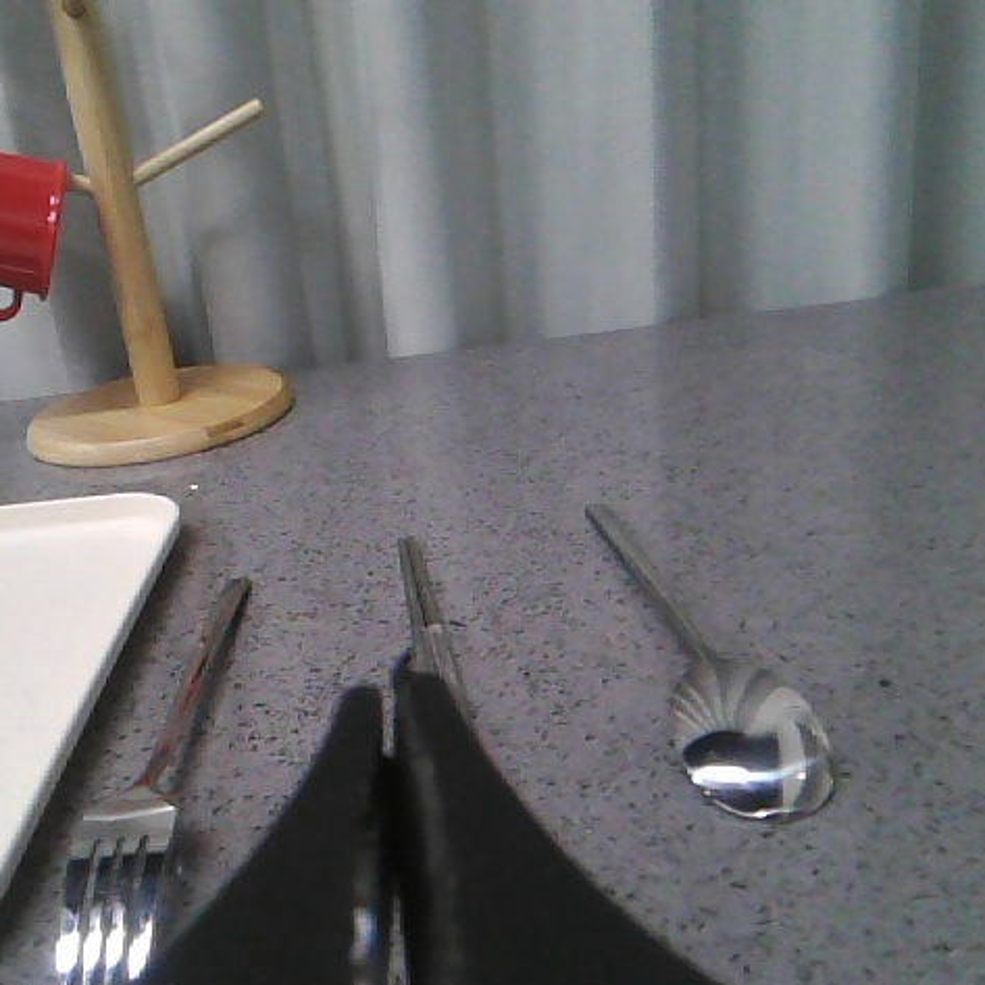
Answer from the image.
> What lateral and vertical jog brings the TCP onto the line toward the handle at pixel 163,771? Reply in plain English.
The end effector points straight at the handle at pixel 163,771 after shifting 6.0 cm left and 9.7 cm down.
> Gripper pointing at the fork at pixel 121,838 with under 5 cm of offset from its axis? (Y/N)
N
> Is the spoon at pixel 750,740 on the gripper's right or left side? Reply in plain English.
From the hand's current position, the spoon at pixel 750,740 is to the right.
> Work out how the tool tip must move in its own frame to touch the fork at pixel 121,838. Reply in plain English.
The fingertips will meet the fork at pixel 121,838 after a gripper-frame move of 6.3 cm left, 9.3 cm down and 9.8 cm forward.
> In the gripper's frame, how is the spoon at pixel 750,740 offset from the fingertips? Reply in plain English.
In the gripper's own frame, the offset from the fingertips to the spoon at pixel 750,740 is 8.8 cm right, 8.0 cm down and 11.8 cm forward.
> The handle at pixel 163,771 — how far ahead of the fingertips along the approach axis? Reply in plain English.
The approach depth from the fingertips to the handle at pixel 163,771 is about 12.8 cm.
